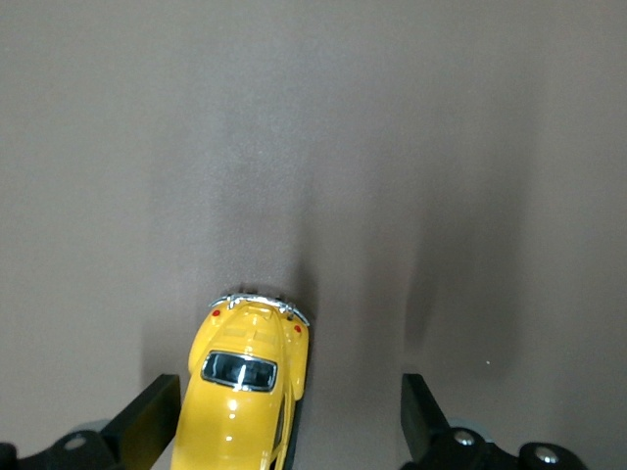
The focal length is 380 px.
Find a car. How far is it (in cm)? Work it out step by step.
Position in the image: (247, 366)
Edges: (190, 377), (302, 396)
Size in pixels = √((302 - 190)² + (396 - 377)²) = 114 px
Physical size ≈ 4.1 cm
Distance = focal length × physical size / size in pixels = 380 × 4.1 / 114 = 13.7 cm
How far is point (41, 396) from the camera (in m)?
0.163
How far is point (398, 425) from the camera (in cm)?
16.3
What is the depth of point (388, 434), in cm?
16.3
